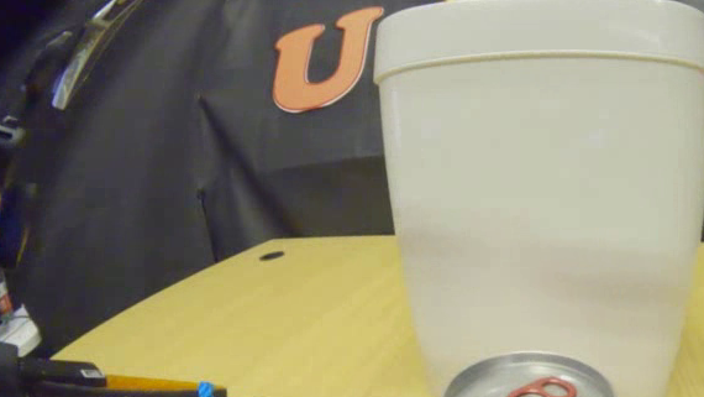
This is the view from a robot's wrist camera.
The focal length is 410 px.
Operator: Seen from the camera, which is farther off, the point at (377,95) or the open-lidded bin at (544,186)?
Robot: the point at (377,95)
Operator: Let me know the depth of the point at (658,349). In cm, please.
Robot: 17.3cm from the camera.
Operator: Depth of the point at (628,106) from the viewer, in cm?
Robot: Roughly 16.4cm.
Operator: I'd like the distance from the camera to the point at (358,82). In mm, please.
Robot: About 871mm.
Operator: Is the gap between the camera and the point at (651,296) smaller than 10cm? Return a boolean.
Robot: false
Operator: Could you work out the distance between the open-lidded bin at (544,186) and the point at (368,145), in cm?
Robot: roughly 68.3cm
